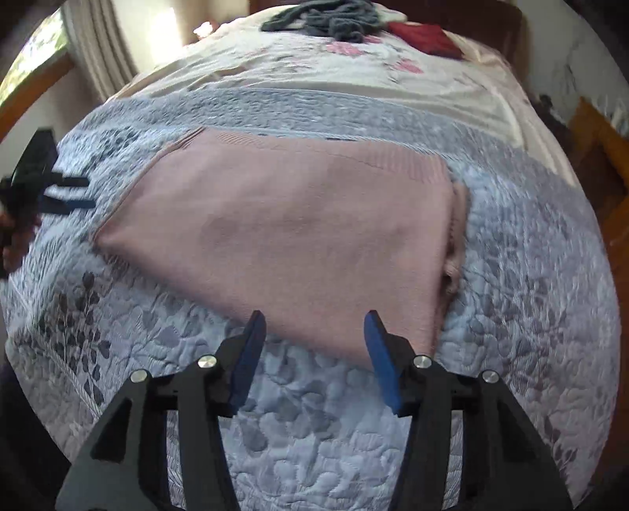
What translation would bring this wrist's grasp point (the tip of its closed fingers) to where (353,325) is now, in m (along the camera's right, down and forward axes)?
(0.029, 0.018, 0.057)

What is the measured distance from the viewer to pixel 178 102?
1.422 ft

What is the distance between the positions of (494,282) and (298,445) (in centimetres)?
23.8

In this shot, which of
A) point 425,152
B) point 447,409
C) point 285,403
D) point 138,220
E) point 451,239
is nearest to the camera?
point 447,409

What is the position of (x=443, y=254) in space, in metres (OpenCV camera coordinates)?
(0.123, -0.003, 0.209)

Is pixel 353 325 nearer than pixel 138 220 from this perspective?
Yes

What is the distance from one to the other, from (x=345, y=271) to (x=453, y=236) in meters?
0.12

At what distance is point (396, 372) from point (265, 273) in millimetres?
164

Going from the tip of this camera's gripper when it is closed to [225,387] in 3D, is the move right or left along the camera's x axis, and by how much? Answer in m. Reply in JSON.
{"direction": "left", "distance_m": 0.030}

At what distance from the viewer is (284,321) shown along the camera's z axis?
0.19 metres

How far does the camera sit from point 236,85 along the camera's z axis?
0.46 metres

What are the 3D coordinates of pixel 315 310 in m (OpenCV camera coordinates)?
(0.001, 0.043, 0.197)

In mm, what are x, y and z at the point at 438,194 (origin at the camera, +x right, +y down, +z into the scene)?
(138, -70, 238)

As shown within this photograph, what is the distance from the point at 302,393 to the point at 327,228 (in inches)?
6.03

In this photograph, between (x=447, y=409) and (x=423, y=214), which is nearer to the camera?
(x=447, y=409)

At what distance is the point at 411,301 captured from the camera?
0.19 metres

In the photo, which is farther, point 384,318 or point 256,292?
point 256,292

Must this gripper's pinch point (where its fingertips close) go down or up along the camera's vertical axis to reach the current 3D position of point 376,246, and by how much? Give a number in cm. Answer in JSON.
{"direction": "up", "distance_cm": 4.7}

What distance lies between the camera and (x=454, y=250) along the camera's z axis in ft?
0.69

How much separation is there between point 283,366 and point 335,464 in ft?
0.31

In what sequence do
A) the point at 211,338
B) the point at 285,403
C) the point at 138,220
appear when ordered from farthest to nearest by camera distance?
the point at 138,220 > the point at 211,338 > the point at 285,403

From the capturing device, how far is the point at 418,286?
19.8 cm

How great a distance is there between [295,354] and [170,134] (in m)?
0.48

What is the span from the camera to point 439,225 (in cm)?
21.9

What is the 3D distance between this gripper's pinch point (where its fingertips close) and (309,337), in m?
0.06

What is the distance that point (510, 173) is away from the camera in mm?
283

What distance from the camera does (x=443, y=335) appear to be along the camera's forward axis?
0.592 feet
